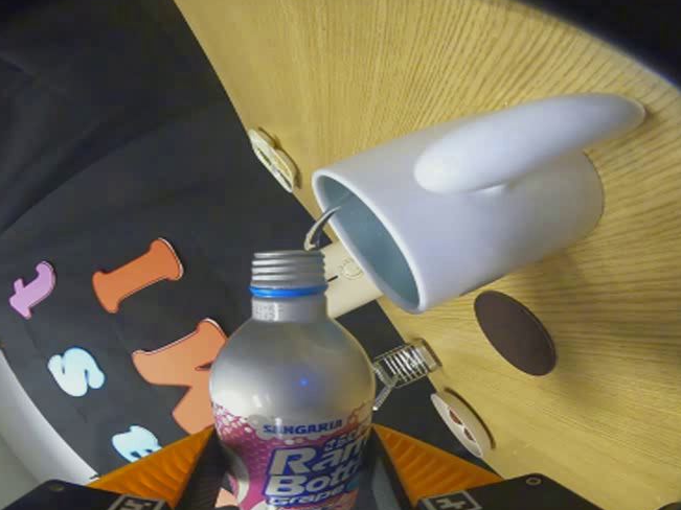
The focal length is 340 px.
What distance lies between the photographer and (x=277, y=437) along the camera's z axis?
9.0cm

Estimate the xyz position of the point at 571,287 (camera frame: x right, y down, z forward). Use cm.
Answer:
(10.6, 1.1, 12.9)

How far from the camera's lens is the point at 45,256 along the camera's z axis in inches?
28.29

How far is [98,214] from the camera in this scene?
0.74 metres

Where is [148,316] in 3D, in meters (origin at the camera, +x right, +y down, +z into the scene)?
(-0.497, 0.169, 0.775)

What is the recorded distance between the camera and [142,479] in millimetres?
71

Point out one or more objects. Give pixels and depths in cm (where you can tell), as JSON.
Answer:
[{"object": "dark round coaster", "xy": [514, 332], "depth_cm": 19.7}, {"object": "wooden table", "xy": [422, 59]}, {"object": "white cup", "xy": [475, 209]}, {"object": "silver bottle", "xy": [290, 391], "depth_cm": 9.3}]

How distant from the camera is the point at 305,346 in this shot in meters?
0.10

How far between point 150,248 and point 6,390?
1044mm

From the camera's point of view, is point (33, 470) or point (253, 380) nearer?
point (253, 380)

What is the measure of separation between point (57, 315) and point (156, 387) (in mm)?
400

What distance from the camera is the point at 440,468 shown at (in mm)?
90

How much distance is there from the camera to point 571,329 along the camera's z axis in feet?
0.46

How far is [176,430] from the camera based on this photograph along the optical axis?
0.76 meters

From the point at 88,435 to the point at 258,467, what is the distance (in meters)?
1.12

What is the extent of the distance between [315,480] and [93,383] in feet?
3.29

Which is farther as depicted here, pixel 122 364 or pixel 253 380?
pixel 122 364

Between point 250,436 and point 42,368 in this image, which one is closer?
point 250,436
